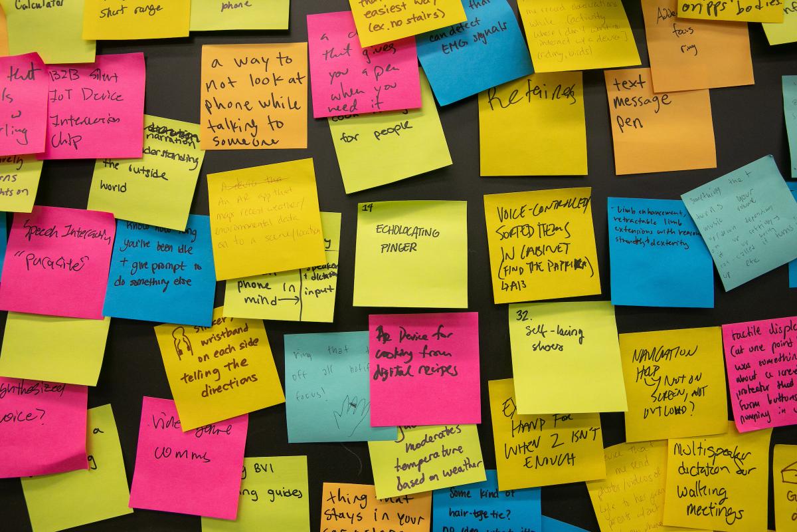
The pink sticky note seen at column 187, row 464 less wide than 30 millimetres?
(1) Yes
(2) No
(2)
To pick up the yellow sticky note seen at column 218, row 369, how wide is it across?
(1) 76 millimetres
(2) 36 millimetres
(1)
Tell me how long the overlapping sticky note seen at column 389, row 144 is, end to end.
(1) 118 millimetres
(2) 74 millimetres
(2)
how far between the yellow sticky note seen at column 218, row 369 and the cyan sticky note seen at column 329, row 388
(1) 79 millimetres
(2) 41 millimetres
(1)
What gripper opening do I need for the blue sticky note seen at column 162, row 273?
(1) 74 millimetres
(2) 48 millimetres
(1)
